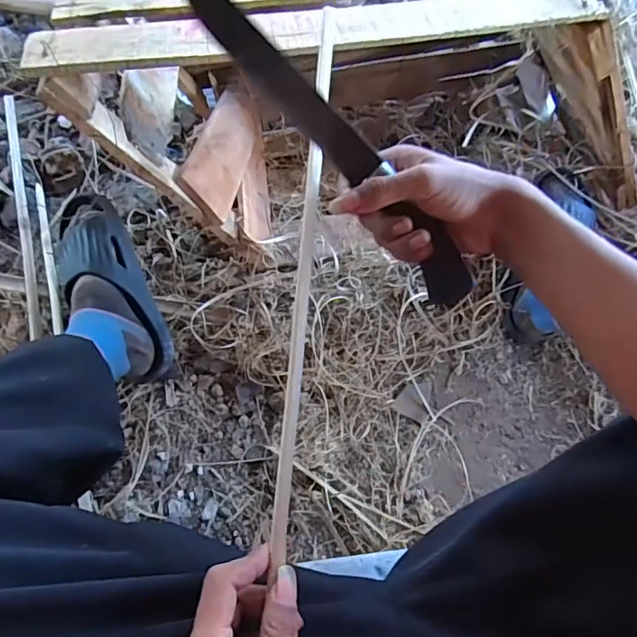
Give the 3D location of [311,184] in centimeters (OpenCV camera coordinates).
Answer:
(-0.5, -10.3, 40.2)

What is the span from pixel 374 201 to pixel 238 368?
0.42m

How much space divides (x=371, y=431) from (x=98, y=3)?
62.7 cm

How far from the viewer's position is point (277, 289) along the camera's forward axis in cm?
75.1

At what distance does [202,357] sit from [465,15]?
1.719 ft

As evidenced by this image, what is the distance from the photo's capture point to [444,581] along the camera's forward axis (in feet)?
1.17

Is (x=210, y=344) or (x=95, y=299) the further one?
(x=210, y=344)

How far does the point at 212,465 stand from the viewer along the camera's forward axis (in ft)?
2.19

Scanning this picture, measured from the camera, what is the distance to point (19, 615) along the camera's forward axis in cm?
28.6

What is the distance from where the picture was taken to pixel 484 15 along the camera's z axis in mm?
568

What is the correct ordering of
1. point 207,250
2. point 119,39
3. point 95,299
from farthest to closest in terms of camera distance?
point 207,250 → point 95,299 → point 119,39

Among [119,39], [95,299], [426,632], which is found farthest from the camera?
[95,299]

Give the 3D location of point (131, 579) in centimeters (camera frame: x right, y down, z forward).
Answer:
(-11.8, 16.4, 32.5)

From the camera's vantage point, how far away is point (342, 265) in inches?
30.54

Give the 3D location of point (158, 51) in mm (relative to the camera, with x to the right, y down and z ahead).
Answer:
(-160, -268, 519)

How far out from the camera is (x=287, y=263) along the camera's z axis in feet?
2.54

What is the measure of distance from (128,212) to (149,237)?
0.06 metres

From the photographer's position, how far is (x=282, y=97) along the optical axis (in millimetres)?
363

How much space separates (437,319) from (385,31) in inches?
15.56

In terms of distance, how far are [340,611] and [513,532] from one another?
0.13 metres

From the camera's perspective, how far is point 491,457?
71.8 centimetres

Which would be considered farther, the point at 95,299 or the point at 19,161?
the point at 19,161

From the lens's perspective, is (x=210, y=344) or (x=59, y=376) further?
(x=210, y=344)
